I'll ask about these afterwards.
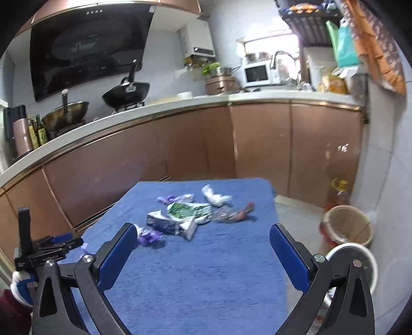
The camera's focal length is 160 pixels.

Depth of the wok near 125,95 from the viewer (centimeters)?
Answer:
73.3 cm
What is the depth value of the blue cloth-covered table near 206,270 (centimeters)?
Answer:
28.1 cm
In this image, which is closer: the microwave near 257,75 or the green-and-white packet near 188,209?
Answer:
The green-and-white packet
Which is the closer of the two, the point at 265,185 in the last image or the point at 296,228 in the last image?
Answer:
The point at 265,185 in the last image
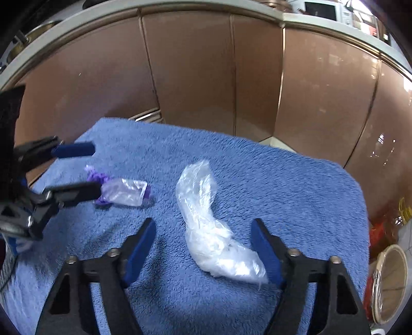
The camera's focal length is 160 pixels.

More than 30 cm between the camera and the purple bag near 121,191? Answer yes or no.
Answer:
No
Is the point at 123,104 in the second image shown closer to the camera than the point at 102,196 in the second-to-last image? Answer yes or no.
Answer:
Yes
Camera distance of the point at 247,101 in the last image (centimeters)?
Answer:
59.6 cm
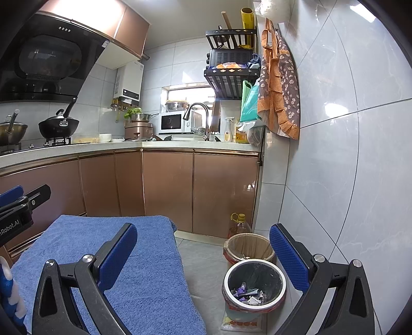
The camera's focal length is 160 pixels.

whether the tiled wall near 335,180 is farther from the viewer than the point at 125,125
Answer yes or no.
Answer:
No
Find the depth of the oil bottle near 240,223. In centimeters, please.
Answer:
100.4 cm
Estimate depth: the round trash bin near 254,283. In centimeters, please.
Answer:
59.8 cm
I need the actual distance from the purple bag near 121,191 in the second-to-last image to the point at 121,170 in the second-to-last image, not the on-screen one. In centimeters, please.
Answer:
6.4 cm
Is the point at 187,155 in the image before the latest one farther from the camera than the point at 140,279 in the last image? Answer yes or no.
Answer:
No
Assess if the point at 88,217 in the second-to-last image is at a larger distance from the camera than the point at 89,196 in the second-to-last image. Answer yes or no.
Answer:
Yes
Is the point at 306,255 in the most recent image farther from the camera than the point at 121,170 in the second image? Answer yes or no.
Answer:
No
